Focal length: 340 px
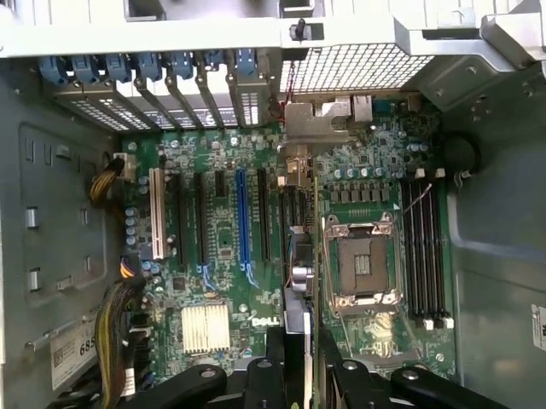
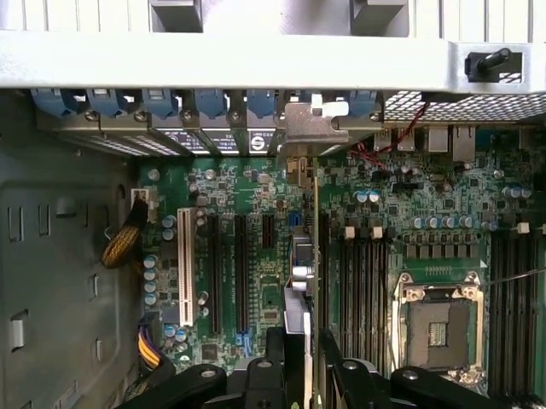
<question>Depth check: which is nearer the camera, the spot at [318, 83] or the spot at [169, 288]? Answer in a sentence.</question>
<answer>The nearer to the camera, of the spot at [318, 83] and the spot at [169, 288], is the spot at [318, 83].</answer>
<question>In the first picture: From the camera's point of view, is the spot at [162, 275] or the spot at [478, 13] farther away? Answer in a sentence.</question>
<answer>Comparing how far the spot at [478, 13] and the spot at [162, 275] are from the camera, the farther is the spot at [162, 275].</answer>
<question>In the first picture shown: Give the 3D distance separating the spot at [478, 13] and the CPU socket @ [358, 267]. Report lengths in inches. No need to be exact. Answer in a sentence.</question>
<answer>The 3D distance between the spot at [478, 13] and the CPU socket @ [358, 267] comes to 9 inches.</answer>
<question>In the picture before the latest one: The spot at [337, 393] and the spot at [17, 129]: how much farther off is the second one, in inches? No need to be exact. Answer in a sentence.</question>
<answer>Subtracting the depth of the spot at [337, 393] from that of the spot at [17, 129] gives 4 inches.</answer>
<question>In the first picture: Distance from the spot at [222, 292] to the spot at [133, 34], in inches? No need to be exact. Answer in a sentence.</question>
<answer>The spot at [222, 292] lies at a distance from the spot at [133, 34] of about 9 inches.</answer>
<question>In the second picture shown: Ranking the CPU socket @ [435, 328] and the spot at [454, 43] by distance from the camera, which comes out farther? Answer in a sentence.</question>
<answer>Of the CPU socket @ [435, 328] and the spot at [454, 43], the one with the larger depth is the CPU socket @ [435, 328].</answer>
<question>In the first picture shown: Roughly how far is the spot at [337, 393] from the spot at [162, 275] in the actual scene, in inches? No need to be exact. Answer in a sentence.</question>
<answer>Measured in 3D, the distance from the spot at [337, 393] to the spot at [162, 275] is 11 inches.</answer>
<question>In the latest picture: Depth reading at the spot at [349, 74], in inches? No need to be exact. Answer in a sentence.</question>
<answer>From the look of it, the spot at [349, 74] is 4 inches from the camera.</answer>
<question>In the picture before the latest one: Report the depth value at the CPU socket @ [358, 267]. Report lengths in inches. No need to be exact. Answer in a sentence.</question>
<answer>Measured from the camera, the CPU socket @ [358, 267] is 13 inches away.</answer>
